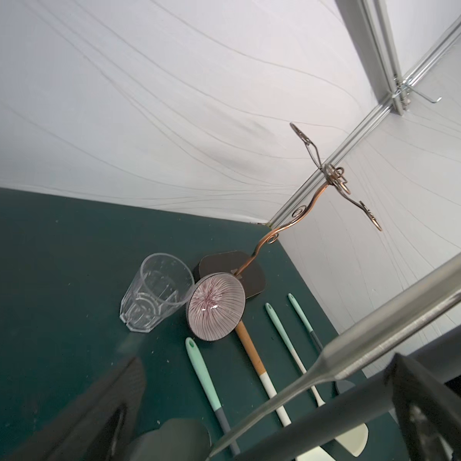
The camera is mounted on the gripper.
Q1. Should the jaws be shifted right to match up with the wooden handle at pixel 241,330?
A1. No.

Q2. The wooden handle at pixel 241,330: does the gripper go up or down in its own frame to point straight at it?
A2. Down.

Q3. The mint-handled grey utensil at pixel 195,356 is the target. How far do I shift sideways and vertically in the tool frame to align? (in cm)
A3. Left: 11.3 cm and down: 27.3 cm.

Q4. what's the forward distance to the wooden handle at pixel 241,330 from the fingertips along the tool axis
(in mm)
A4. 298 mm.

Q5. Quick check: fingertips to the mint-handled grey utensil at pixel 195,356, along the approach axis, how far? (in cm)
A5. 21.3 cm.

